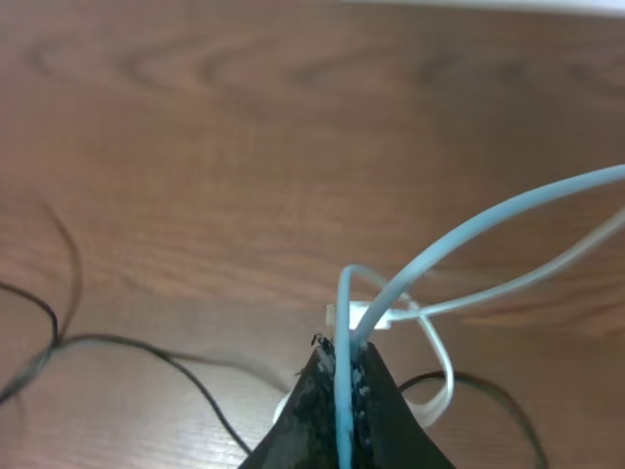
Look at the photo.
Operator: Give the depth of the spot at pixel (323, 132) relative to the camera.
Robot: approximately 45 centimetres
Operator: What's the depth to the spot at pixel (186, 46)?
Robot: approximately 48 centimetres
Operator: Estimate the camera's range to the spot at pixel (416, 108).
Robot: approximately 45 centimetres
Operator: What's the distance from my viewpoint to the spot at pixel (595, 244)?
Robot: approximately 41 centimetres
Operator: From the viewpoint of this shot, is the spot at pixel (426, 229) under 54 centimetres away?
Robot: yes
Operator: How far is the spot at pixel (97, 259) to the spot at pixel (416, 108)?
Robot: approximately 37 centimetres
